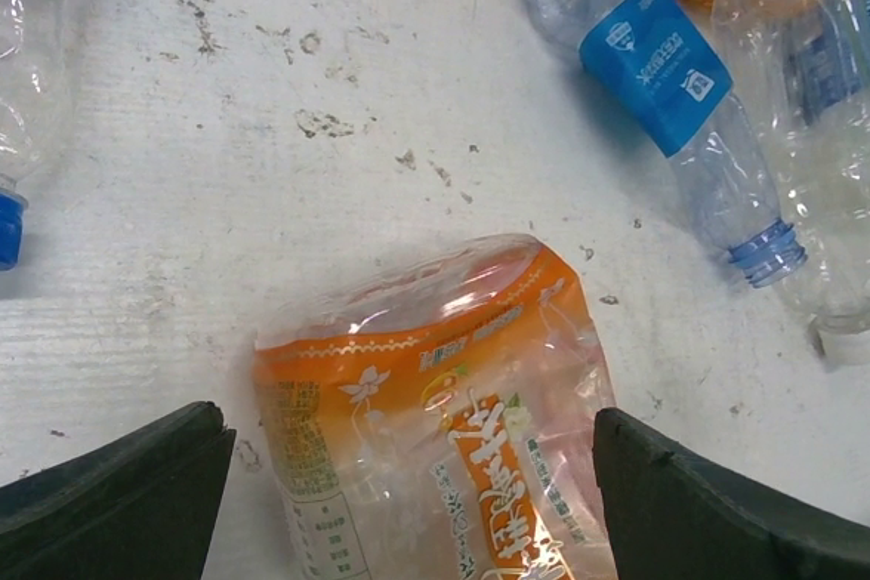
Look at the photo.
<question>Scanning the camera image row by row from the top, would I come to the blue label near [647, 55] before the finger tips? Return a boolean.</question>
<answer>True.</answer>
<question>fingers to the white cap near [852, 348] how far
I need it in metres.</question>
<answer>Distance is 0.308 m.</answer>
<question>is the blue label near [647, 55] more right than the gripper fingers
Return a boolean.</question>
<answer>True</answer>
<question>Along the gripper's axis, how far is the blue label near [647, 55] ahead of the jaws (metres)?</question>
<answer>0.187 m.</answer>
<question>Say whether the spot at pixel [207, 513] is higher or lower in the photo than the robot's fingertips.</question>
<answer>In the photo, the spot at pixel [207, 513] appears lower than the robot's fingertips.</answer>
